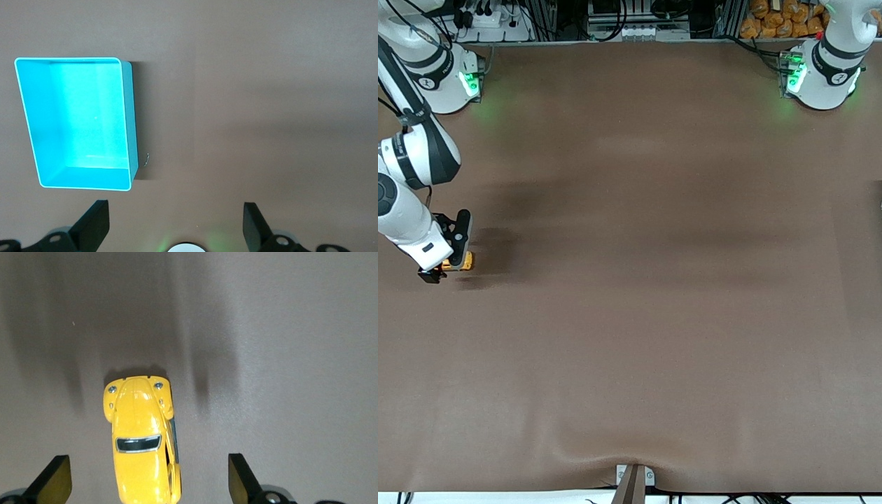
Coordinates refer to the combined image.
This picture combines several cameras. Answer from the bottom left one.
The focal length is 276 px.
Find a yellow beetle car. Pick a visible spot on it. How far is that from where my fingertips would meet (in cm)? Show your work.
Where the fingertips would meet: at (150, 458), depth ≈ 16.4 cm
Yellow beetle car: at (141, 446), depth ≈ 15.7 cm
Ahead = object depth - fingertip depth = 15.7 - 16.4 = -0.7 cm
Right of the fingertips ≈ -0.4 cm
Down from the fingertips ≈ -0.9 cm
Straight-line distance = √(ahead² + right² + down²) = √((-0.7)² + (-0.4)² + (-0.9)²) = 1.2 cm
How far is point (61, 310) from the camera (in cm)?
18.7
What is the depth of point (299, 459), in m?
0.20
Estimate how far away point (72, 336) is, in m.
0.19
